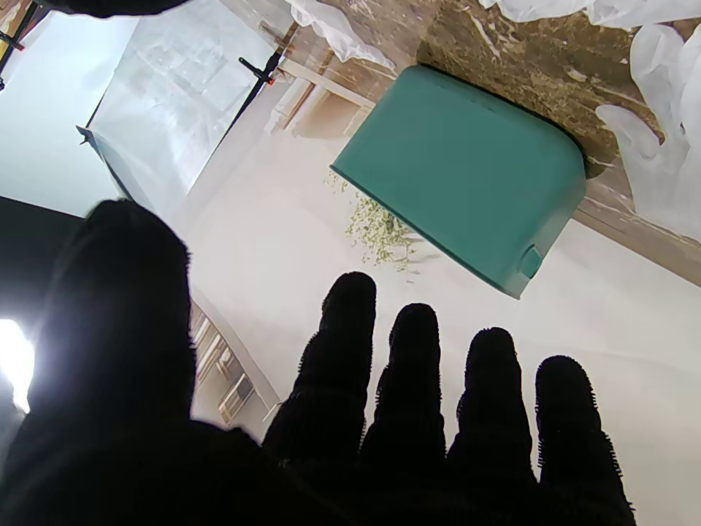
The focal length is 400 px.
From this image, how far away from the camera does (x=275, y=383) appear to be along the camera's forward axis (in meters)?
0.907

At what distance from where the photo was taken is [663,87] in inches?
7.91

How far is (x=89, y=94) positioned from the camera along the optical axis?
2897 millimetres

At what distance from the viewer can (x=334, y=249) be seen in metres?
0.893

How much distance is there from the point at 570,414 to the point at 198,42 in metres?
3.196

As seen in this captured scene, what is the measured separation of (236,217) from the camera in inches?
44.58

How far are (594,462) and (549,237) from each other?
13.02 inches

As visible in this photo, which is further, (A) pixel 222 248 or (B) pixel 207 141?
(B) pixel 207 141

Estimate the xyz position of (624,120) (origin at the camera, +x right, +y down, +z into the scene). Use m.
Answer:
(0.184, -0.096, 0.256)

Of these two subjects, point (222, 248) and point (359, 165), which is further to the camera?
point (222, 248)

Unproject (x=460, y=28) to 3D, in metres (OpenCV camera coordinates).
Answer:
(0.083, -0.177, 0.299)

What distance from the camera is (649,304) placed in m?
0.531

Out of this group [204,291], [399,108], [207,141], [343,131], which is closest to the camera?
[399,108]

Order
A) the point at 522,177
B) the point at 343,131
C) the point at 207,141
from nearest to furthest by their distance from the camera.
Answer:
the point at 522,177 → the point at 343,131 → the point at 207,141

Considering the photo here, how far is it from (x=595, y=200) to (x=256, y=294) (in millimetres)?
772

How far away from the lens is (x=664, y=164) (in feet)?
0.826

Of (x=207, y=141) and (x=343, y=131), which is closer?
(x=343, y=131)

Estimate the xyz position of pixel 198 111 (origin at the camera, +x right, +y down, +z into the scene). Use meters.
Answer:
(-0.934, -0.938, 2.553)

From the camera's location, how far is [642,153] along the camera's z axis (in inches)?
10.62

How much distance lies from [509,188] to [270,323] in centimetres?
72.3

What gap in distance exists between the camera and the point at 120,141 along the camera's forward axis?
9.220 feet

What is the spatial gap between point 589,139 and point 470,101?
0.113 metres

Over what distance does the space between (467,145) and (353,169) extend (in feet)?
0.408
